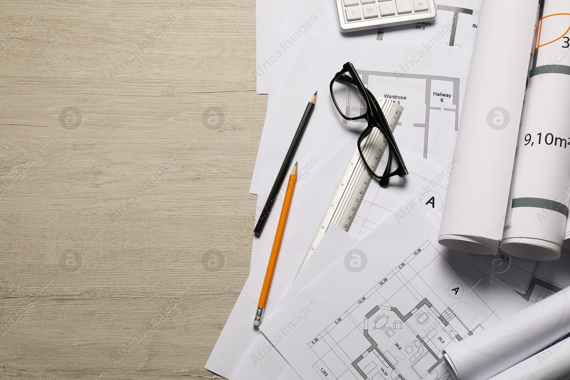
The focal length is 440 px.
1. What distance separates the metal ruler from the camera (inches)? No need to be exact.
Close to 20 inches.
2. What depth does the camera see the orange pencil at (276,246) at (inches)? No need to be exact.
Depth: 19 inches.
3. Could you work out the distance between the black pencil at (285,166) and the black-framed eyeglasses at (375,120) (inches)? No need to be exact.
My estimate is 5 inches.
4. For this image, determine the depth of the black-framed eyeglasses. Use inches. No need to be exact.
Depth: 20 inches.
